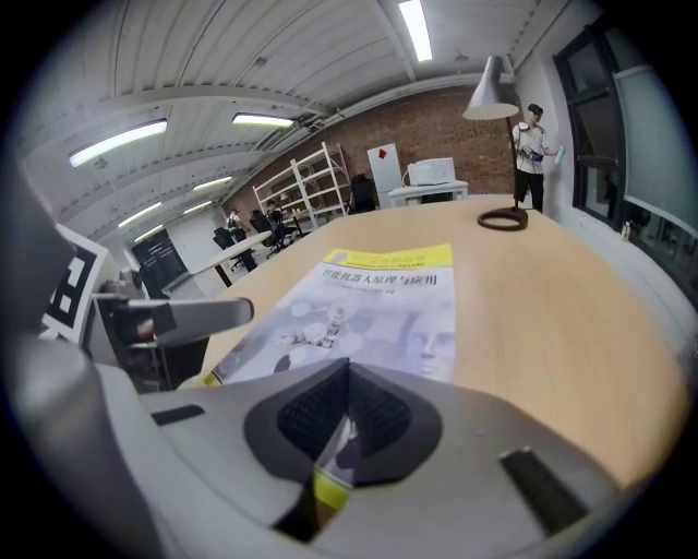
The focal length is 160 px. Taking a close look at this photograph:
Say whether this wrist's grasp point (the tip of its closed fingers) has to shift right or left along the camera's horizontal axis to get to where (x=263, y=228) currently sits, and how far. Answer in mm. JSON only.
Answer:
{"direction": "left", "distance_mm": 1796}

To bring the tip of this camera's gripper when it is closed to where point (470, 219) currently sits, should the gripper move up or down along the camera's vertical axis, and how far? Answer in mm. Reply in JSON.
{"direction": "up", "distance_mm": 231}

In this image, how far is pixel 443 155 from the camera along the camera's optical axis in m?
2.430

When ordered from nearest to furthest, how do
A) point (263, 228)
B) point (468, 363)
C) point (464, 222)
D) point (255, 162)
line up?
1. point (468, 363)
2. point (464, 222)
3. point (263, 228)
4. point (255, 162)

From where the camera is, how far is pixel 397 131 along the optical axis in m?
2.556

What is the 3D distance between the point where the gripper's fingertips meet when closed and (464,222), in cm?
52.3

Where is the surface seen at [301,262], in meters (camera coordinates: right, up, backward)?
(-0.141, 0.047, -0.491)

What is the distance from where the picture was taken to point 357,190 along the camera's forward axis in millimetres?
3335

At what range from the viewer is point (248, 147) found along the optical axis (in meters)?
3.052

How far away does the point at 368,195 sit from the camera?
10.746ft

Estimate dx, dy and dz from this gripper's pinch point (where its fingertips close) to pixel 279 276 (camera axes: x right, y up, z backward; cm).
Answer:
(-18.4, 5.7, -33.7)

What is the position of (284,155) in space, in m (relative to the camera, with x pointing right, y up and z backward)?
(-1.862, 3.600, -3.993)

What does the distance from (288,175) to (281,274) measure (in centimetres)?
482.4

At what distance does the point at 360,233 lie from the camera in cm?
57.9

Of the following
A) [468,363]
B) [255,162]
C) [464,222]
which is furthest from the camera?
[255,162]

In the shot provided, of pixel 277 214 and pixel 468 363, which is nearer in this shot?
pixel 468 363

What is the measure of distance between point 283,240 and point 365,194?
218.7 centimetres

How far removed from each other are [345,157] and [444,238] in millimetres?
4071

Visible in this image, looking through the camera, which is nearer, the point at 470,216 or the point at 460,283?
the point at 460,283

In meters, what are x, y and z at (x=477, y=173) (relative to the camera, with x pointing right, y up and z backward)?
(2.426, 1.967, -2.284)

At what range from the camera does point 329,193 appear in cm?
404.1

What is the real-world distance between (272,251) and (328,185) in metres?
2.277

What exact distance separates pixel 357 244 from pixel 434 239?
0.220m

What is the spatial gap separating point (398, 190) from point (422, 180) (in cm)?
30.5

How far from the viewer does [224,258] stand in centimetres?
131.3

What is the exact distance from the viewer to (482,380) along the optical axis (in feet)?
0.351

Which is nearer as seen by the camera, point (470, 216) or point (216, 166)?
point (470, 216)
